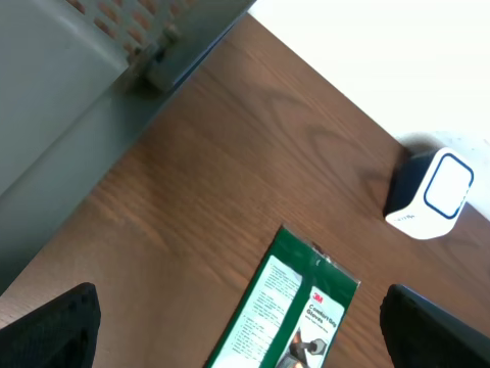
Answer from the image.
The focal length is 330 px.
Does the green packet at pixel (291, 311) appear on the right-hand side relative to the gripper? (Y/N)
Y
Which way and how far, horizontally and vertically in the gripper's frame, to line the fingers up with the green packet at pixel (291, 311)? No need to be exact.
Right by 0.06 meters, then down by 0.25 meters
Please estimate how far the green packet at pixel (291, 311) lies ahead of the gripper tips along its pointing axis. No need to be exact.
Approx. 0.23 meters
